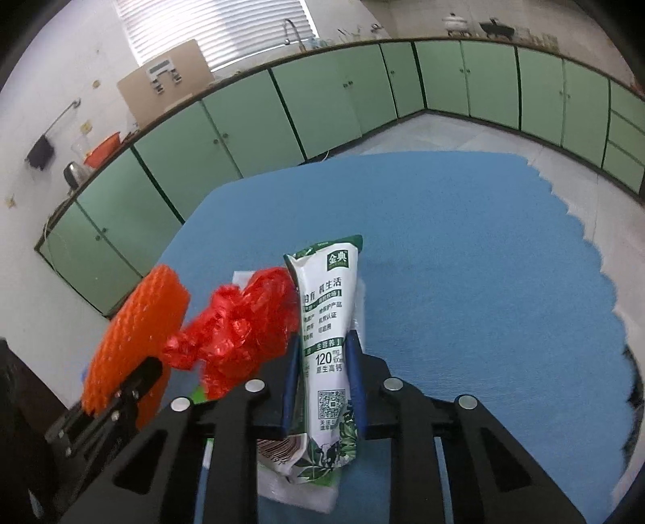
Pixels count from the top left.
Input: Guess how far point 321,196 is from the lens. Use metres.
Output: Point 321,196 is at a depth of 0.293 m.
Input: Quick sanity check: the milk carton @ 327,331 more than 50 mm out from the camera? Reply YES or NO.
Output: YES
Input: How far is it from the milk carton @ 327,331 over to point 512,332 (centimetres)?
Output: In the real scene, the milk carton @ 327,331 and point 512,332 are separated by 12.1 cm, point to point.
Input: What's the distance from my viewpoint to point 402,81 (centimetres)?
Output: The estimated depth of point 402,81 from the camera is 153.6 cm.
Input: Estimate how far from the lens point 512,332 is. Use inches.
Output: From the lens, point 512,332 is about 4.8 in away.
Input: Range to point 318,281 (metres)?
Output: From where the picture was taken, point 318,281 is about 0.129 m away.
